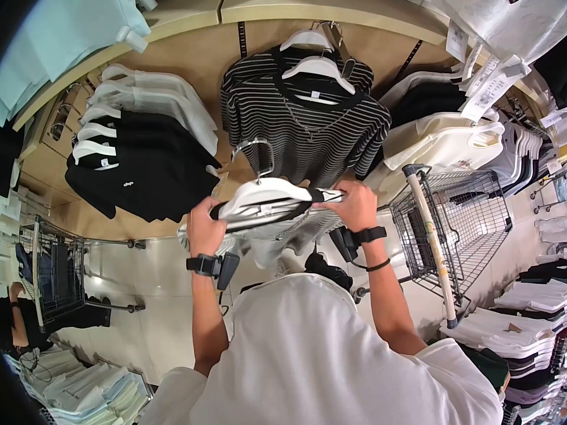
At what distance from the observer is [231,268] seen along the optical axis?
1.274 ft

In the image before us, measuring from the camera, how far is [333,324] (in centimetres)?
29.9

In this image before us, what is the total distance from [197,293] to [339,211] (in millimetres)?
297

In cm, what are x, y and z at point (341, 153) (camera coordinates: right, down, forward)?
(20.3, -20.9, 73.9)

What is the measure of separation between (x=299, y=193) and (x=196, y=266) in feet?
0.708

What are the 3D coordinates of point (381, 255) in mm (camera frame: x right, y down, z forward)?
(179, 81, 372)

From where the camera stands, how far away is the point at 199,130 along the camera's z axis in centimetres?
63.5

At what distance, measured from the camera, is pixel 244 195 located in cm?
34.1

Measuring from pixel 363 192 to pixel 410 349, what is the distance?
0.290 m

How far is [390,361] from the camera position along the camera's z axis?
193mm

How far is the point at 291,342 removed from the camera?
260mm

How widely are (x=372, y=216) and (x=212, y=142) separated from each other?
2.041ft

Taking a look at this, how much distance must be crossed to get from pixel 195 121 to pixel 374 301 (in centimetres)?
68.0

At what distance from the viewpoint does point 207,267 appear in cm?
34.4

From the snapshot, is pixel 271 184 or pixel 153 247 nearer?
pixel 271 184

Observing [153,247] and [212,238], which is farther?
[153,247]

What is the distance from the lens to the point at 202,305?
1.137ft

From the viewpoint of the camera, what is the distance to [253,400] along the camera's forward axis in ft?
0.530

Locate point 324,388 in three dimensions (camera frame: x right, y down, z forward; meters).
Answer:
(0.037, 0.184, 0.172)

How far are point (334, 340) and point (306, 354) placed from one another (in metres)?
0.047
